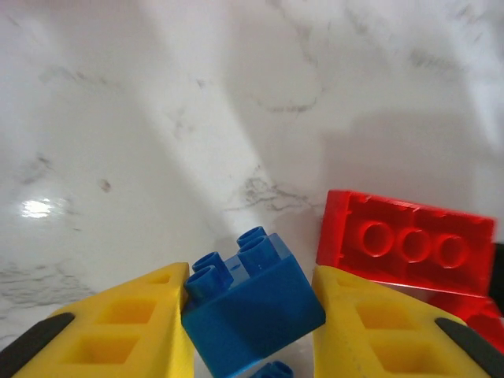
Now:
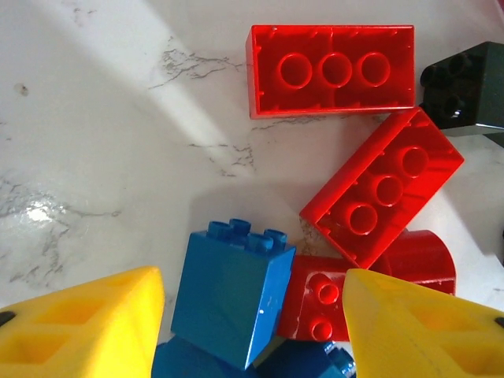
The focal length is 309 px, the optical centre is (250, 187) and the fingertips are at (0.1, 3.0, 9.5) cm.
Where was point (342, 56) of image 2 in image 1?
[423, 233]
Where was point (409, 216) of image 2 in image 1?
out of view
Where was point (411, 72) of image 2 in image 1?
[487, 263]
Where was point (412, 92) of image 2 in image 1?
[485, 282]
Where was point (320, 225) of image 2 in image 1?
out of view
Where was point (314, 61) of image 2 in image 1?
[396, 233]
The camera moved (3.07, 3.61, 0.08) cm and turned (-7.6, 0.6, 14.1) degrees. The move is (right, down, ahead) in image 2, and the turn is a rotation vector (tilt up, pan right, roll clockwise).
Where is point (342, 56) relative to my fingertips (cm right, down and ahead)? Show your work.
In image 1: (423, 233)
Lens distortion: small
Without the rotation = (423, 233) rotated by (7.6, -0.6, -14.1) degrees = (419, 149)
Parallax in y = 149 - 56 = 93 px
Pixels from centre = 149 - 187 = -38 px
Depth = (focal length · move down - pixels from centre · move ahead) / parallax = (309 · 3.61 - (-38) · 0.08) / 93 = (1115.49 - (-3.04)) / 93 = 1118.53 / 93 = 12.0 cm
Right of the camera = (x - centre x) · depth / focal length = (342 - 250) · 12.0 / 309 = 3.6 cm
Down from the camera = (y - centre y) · depth / focal length = (56 - 187) · 12.0 / 309 = -5.1 cm
Offset = (right, down, depth) - fingertips = (3.6, -5.1, 12.0) - (0.1, 3.0, 9.5) = (3.5, -8.1, 2.5) cm
Would the fingertips close on that exact spot? no
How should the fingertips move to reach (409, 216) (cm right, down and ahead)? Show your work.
In image 1: out of view, so can't triangulate
Depth ≈ 12.8 cm
Right of the camera = (x - centre x) · depth / focal length = (409 - 250) · 12.8 / 309 = 6.6 cm
Down from the camera = (y - centre y) · depth / focal length = (216 - 187) · 12.8 / 309 = 1.2 cm
Offset = (right, down, depth) - fingertips = (6.6, 1.2, 12.8) - (0.1, 3.0, 9.5) = (6.5, -1.8, 3.3) cm
Would the fingertips close on that exact spot? no
